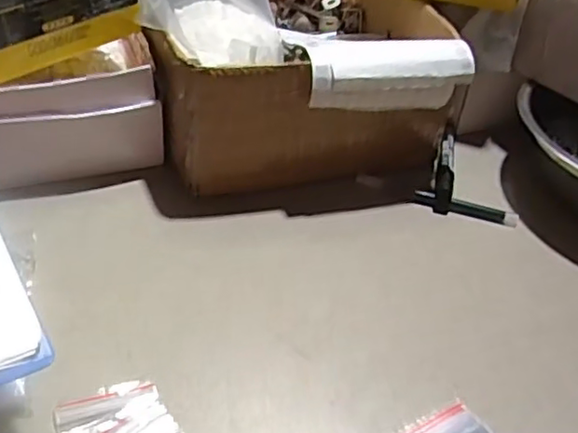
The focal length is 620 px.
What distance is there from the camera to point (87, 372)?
37.8 centimetres

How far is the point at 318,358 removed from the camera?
0.411 m

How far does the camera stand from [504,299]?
0.484m

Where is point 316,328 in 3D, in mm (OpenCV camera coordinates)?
(19, 79, 434)

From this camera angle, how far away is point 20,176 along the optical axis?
1.739 ft

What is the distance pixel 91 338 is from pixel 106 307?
0.029 metres

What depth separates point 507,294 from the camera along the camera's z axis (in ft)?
1.606

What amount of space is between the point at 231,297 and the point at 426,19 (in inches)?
13.91

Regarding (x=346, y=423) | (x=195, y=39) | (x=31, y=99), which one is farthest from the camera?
(x=195, y=39)

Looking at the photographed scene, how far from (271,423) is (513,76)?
0.457m

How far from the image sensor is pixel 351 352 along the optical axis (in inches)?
16.52

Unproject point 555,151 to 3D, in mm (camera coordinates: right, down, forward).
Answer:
(224, -55, 537)

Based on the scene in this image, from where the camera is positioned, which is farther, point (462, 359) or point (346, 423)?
point (462, 359)

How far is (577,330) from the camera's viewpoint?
46.1 centimetres

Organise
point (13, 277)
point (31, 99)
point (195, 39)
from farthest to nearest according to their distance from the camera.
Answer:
point (195, 39) → point (31, 99) → point (13, 277)

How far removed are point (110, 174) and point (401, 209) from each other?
27.1 cm

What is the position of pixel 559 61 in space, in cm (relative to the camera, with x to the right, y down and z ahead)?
(25.5, -14.7, 60.4)

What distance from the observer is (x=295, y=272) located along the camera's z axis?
0.480 m

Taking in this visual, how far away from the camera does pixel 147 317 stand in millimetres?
423

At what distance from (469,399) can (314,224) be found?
0.191 m

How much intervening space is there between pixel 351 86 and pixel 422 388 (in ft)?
0.789

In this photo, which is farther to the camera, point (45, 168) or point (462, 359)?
point (45, 168)

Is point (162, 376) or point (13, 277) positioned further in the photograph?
point (162, 376)
